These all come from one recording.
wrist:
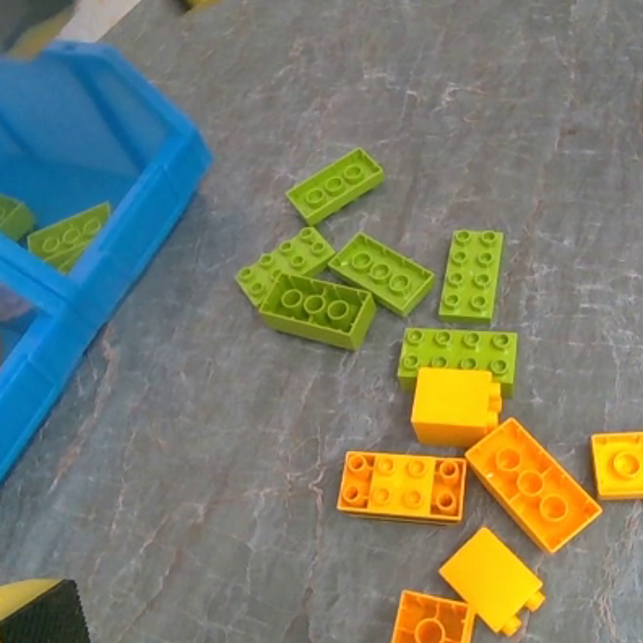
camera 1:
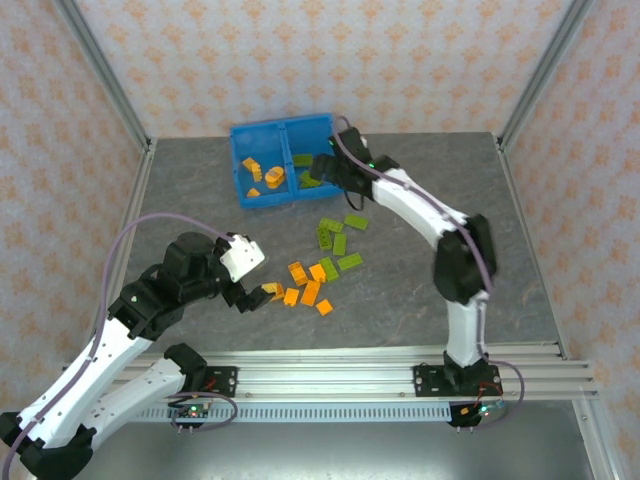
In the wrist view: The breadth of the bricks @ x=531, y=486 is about 0.035 metres.
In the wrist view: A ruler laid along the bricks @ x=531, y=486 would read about 0.065 metres.
